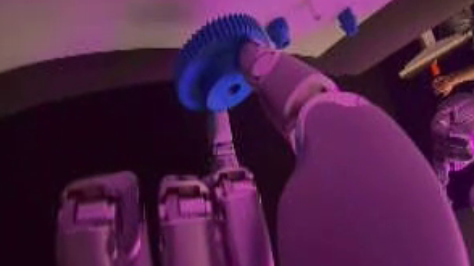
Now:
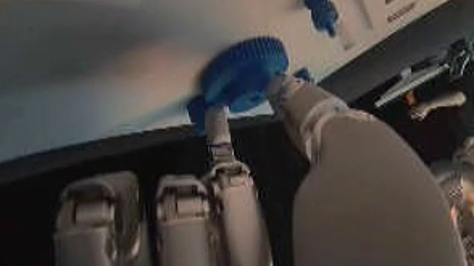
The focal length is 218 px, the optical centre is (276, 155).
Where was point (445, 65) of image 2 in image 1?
[469, 33]
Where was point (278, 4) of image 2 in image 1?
out of view
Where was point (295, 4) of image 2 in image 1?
out of view
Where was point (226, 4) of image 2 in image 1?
out of view
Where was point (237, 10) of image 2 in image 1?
out of view
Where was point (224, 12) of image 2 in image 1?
out of view
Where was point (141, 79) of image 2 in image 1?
out of view
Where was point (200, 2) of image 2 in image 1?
out of view
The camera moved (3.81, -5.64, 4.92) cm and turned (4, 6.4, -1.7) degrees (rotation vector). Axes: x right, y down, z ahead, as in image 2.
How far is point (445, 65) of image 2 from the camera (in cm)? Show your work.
Same point in image 1: (469, 33)
Lens distortion: too large to triangulate
Depth: about 119.1 cm
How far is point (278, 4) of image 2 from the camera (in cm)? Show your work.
Same point in image 1: out of view, so can't triangulate
Depth: about 10.1 cm
